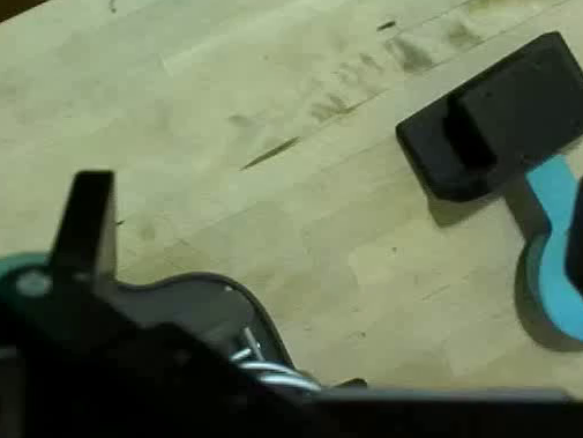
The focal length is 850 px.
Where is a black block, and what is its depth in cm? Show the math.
Location: (508, 121)
Opposite edges: (481, 72), (538, 165)
Span in pixels = √((538 - 481)² + (165 - 72)²) = 109 px
Actual span ≈ 5.2 cm
Depth = focal length × actual span / span in pixels = 850 × 5.2 / 109 = 40.6 cm
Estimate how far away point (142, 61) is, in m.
0.427
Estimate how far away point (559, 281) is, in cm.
45.6
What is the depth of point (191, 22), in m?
0.429
